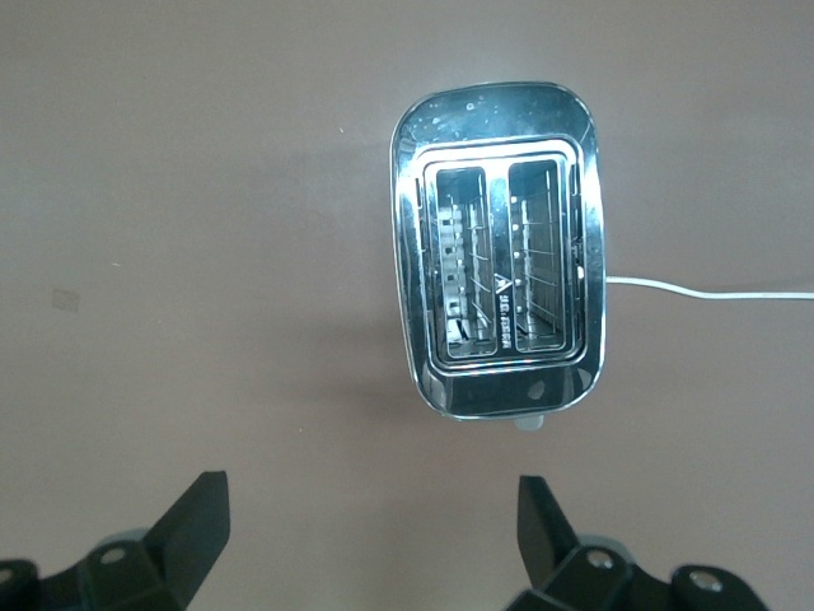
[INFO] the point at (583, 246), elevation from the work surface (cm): 18.3
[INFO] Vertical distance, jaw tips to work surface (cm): 39.3
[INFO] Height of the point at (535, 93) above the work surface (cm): 18.2
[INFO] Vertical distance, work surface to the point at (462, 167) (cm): 18.3
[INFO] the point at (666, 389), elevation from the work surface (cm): 0.0
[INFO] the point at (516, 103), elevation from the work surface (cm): 18.3
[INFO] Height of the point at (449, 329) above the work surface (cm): 17.8
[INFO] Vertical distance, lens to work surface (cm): 54.6
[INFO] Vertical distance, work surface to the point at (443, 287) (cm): 18.0
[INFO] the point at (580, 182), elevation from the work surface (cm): 18.4
